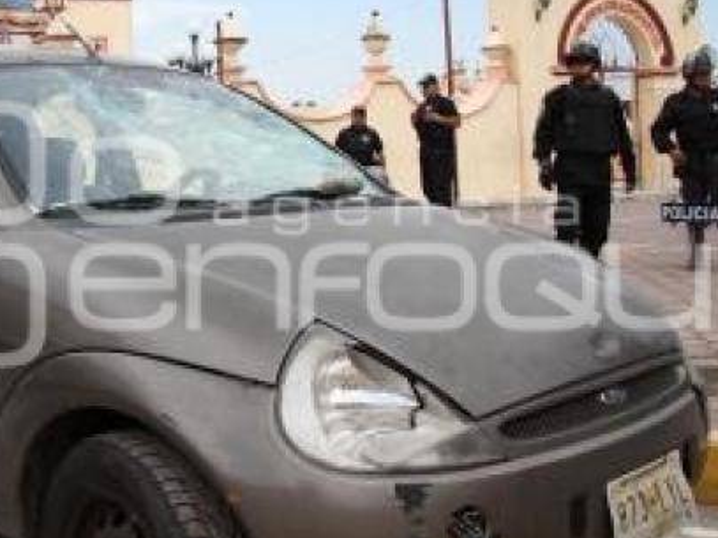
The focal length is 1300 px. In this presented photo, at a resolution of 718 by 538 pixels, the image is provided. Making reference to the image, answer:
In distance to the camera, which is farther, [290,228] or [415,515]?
[290,228]

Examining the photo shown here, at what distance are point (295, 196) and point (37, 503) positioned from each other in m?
1.17

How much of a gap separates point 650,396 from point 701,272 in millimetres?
7378

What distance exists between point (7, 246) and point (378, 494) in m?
1.19

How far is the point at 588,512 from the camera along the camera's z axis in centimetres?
280

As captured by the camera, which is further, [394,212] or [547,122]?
[547,122]

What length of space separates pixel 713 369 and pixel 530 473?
372cm

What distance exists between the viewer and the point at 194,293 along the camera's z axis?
284 cm

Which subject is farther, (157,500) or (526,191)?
(526,191)

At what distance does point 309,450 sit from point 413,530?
0.83 feet

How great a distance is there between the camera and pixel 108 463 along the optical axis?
2727 mm

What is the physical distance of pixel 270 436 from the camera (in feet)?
8.49

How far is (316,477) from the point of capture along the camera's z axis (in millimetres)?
2551

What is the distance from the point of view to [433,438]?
104 inches

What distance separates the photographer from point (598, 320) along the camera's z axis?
3204mm

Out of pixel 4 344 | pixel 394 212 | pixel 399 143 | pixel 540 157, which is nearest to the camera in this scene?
pixel 4 344

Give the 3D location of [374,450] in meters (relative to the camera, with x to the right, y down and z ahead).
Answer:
(0.03, 0.36, 2.61)

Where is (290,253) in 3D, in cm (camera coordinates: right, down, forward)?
(-17, -4, 311)

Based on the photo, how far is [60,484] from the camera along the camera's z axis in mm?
2866

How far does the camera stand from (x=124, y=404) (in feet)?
8.93

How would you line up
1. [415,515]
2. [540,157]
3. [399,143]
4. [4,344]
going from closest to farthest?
[415,515] < [4,344] < [540,157] < [399,143]

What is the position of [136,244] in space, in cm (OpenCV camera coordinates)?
(-53, -6, 308)

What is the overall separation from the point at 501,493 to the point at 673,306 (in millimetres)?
5977
